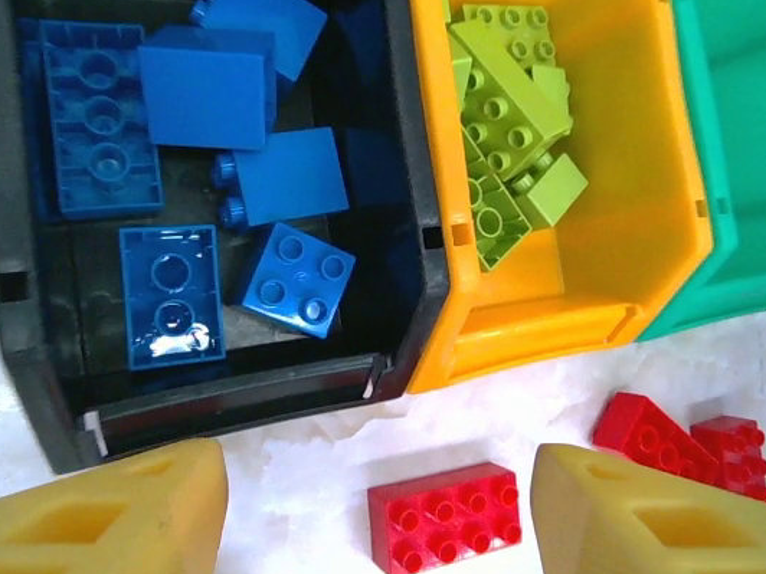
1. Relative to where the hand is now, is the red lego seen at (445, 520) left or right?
Right.
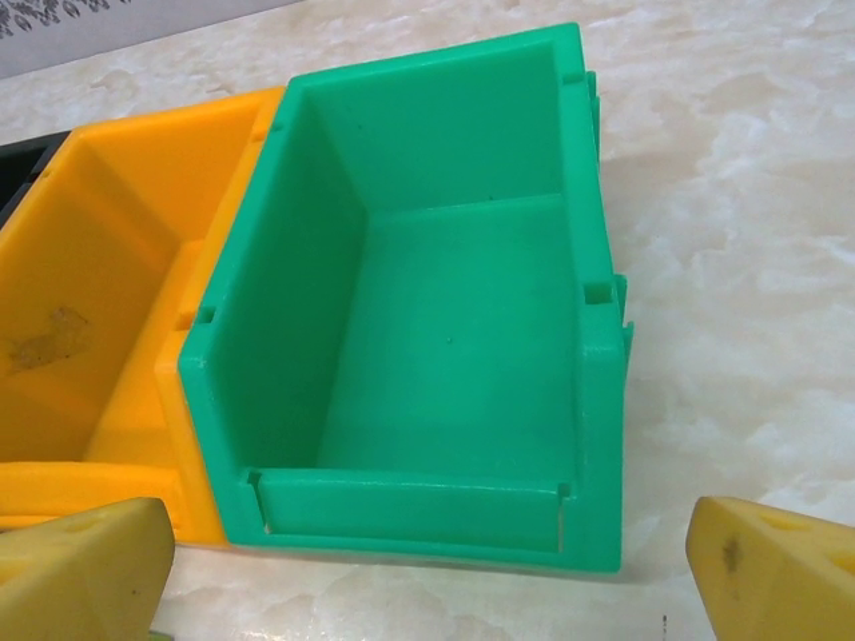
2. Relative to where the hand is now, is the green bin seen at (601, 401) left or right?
Right.
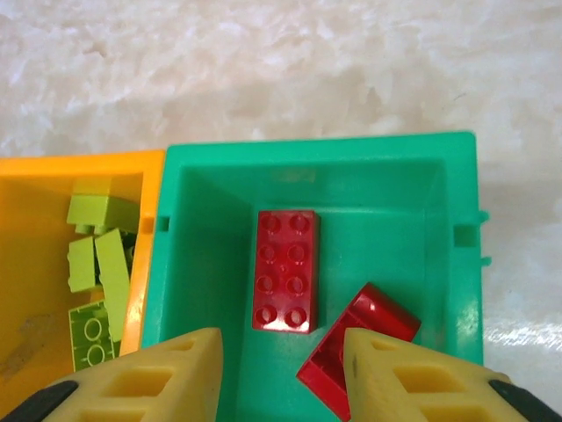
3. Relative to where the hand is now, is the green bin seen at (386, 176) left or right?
Right.
